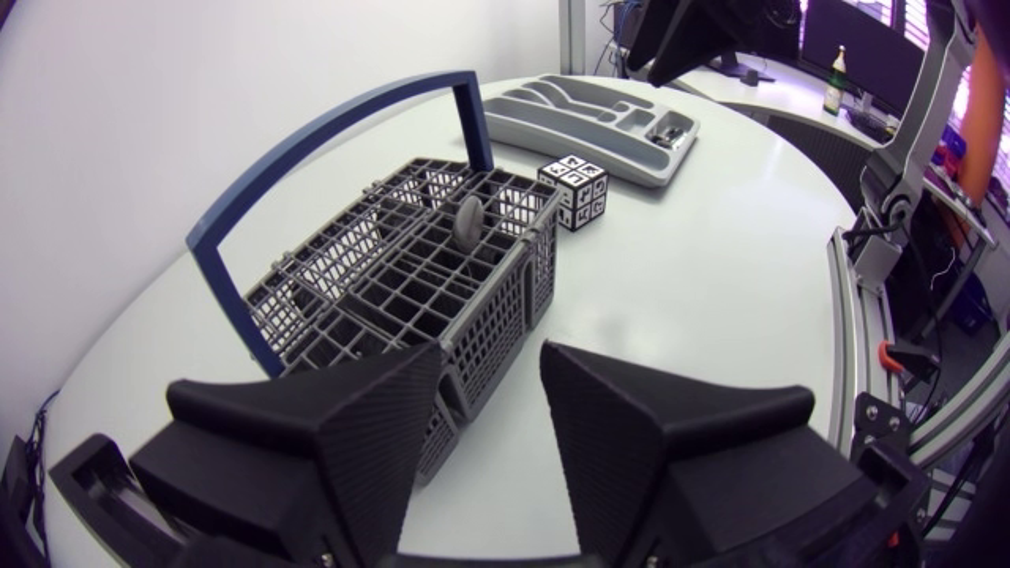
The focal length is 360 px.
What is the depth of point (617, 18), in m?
1.162
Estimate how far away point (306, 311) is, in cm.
19.2
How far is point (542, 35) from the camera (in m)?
1.117
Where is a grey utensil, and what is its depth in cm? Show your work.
Pixel: (471, 216)
Opposite edges: (464, 249), (472, 196)
Span in the image = √((472 - 464)² + (249 - 196)²) = 54 px
Actual span ≈ 3.2 cm
Distance = focal length · actual span / span in the image = 360 · 3.2 / 54 = 21.3 cm
